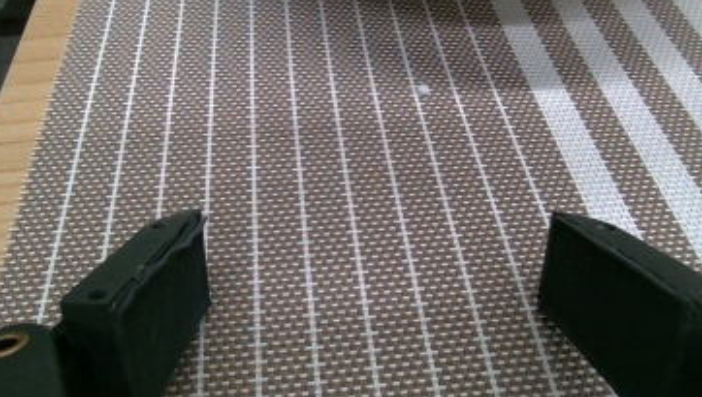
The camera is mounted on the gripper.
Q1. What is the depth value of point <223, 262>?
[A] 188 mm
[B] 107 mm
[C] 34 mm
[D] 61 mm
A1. B

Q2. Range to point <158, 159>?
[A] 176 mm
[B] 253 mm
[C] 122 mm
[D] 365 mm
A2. C

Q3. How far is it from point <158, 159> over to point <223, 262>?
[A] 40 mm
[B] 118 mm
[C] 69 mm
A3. A

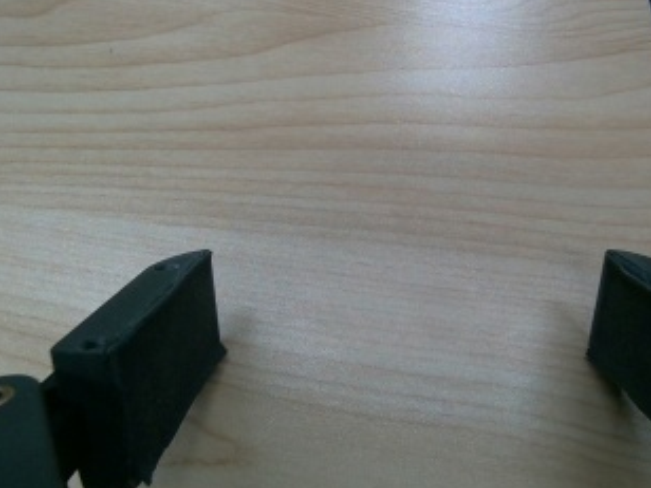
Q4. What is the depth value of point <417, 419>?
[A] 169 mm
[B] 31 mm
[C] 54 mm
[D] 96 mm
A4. D

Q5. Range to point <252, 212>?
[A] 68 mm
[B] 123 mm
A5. B

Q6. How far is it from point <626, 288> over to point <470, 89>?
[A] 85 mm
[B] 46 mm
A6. A

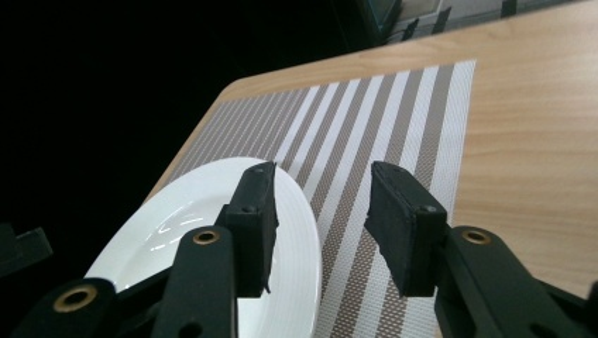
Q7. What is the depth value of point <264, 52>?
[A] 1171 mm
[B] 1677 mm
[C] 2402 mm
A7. A

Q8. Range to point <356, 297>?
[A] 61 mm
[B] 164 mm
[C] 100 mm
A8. B

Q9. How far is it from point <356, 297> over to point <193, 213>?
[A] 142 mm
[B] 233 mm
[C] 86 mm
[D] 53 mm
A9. A

